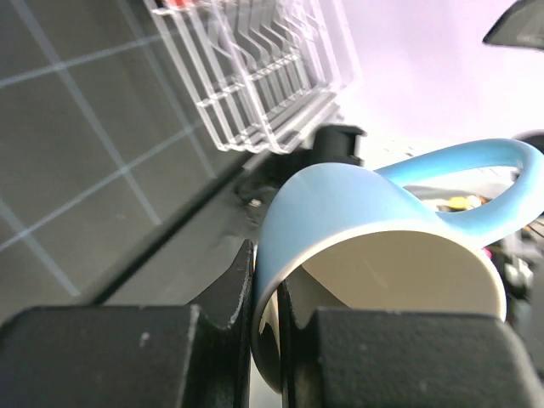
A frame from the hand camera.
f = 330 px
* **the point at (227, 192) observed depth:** 0.463 m.
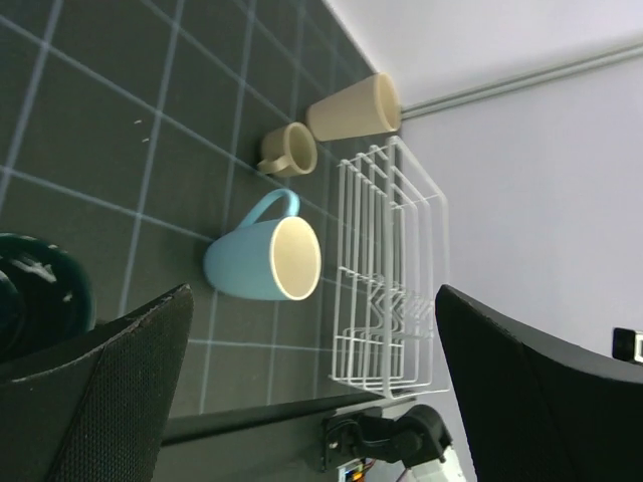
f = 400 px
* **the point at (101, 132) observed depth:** 0.339 m.
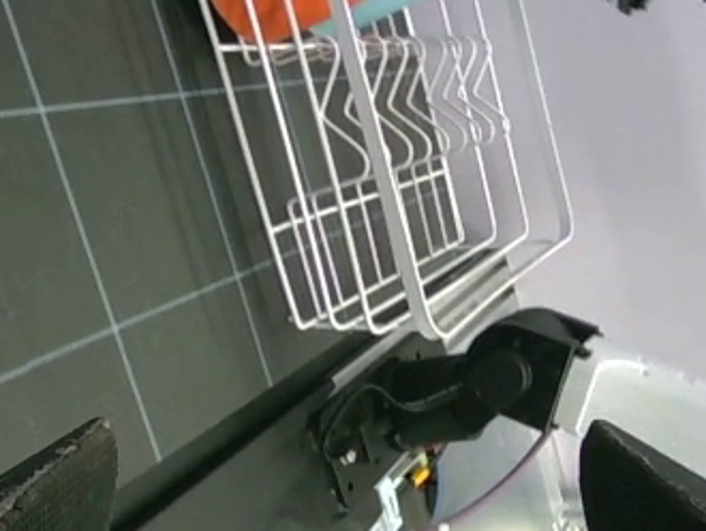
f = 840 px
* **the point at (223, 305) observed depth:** 0.485 m.
